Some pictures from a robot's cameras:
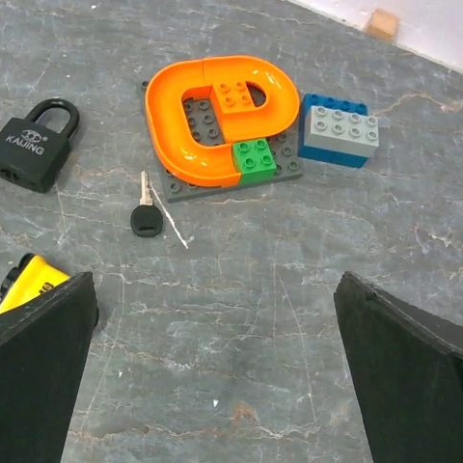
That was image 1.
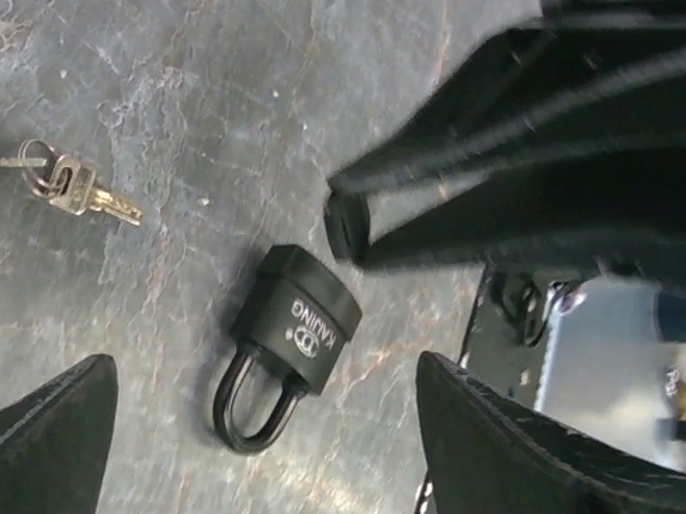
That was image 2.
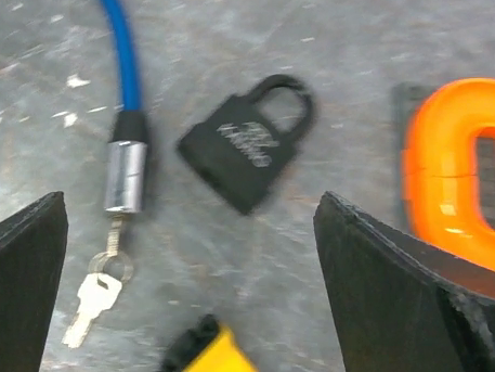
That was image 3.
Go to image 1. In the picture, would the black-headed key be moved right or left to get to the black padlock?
left
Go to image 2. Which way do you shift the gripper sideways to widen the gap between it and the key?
right
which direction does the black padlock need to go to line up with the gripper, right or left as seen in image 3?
left
